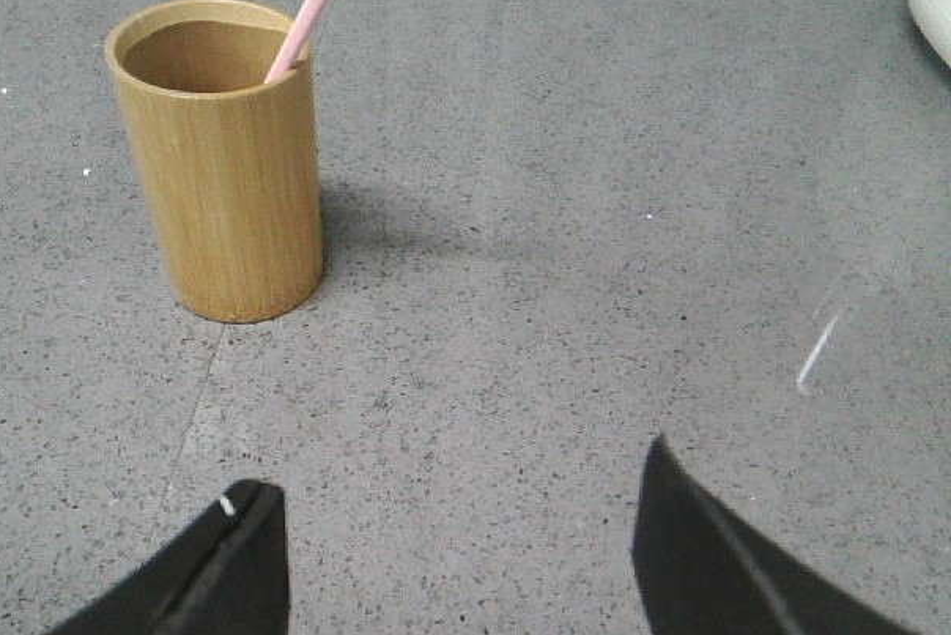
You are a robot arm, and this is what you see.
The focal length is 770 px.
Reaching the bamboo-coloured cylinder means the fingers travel four inches to the left, one inch up and nine inches forward.
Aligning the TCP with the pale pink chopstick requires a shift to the left.
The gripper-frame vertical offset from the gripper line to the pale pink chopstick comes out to three inches up.
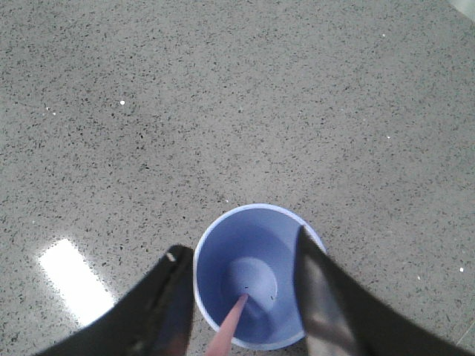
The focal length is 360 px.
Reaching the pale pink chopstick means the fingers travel zero inches to the left, two inches down and one inch forward.
